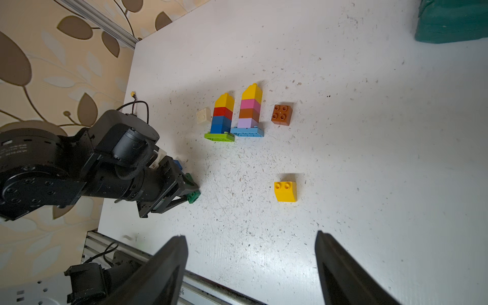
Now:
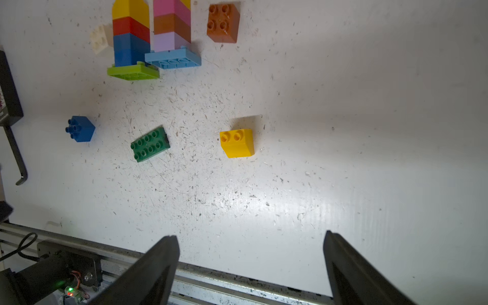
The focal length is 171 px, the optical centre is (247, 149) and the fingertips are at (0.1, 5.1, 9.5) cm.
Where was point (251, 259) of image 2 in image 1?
[289, 293]
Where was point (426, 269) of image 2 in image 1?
out of view
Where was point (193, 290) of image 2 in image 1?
out of view
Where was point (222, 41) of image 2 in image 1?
[279, 124]
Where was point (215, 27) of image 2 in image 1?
[277, 117]
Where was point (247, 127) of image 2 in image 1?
[292, 180]
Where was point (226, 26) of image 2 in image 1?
[284, 117]
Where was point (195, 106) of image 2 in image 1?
[256, 162]
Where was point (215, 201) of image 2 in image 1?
[262, 235]
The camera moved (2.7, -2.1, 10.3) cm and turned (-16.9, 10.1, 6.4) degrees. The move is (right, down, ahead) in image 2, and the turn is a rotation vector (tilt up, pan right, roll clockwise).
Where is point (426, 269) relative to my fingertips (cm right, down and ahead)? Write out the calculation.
Match in image 1: out of view, so can't triangulate
Depth by eye ≈ 17.9 cm
Right of the camera ≈ 18.8 cm
Down from the camera ≈ 11.8 cm
Offset = (right, down, depth) − fingertips = (18.8, 11.8, 17.9) − (0.1, 5.1, 9.5) = (18.7, 6.7, 8.4) cm
Would the fingertips close on that exact spot? no
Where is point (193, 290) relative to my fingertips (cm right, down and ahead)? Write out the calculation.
Match in image 1: out of view, so can't triangulate
Depth by eye ≈ 27.2 cm
Right of the camera ≈ -8.7 cm
Down from the camera ≈ 21.0 cm
Offset = (right, down, depth) − fingertips = (-8.7, 21.0, 27.2) − (0.1, 5.1, 9.5) = (-8.8, 15.9, 17.7) cm
Would the fingertips close on that exact spot? no
